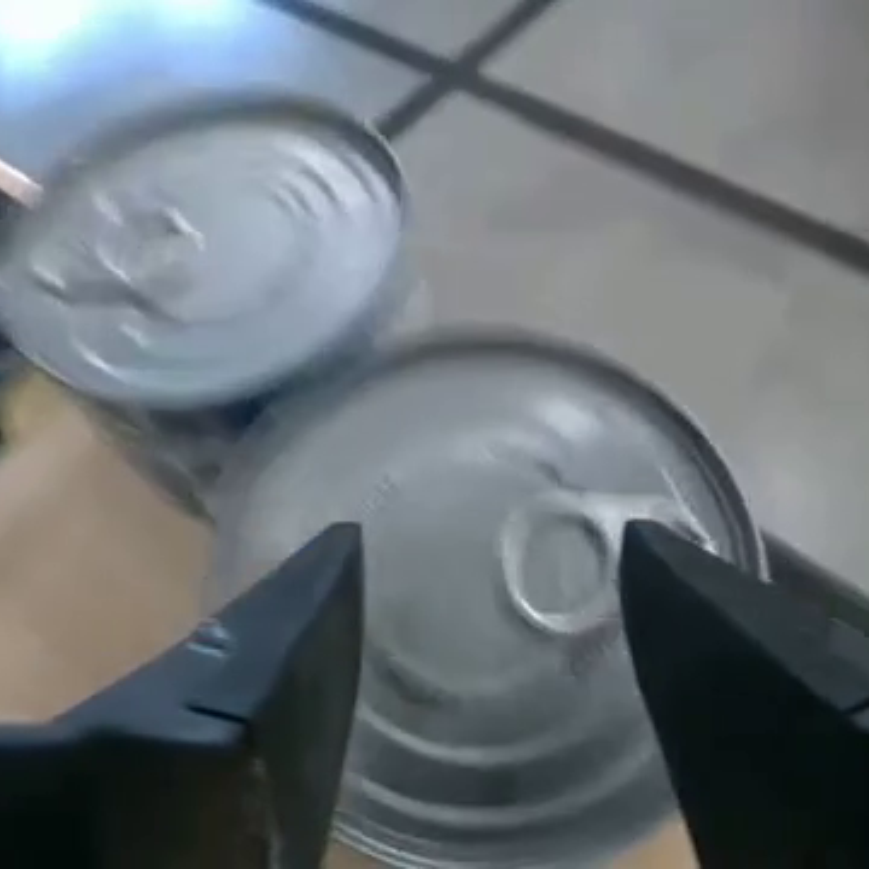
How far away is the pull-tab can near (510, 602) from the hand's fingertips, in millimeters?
About 8 mm.
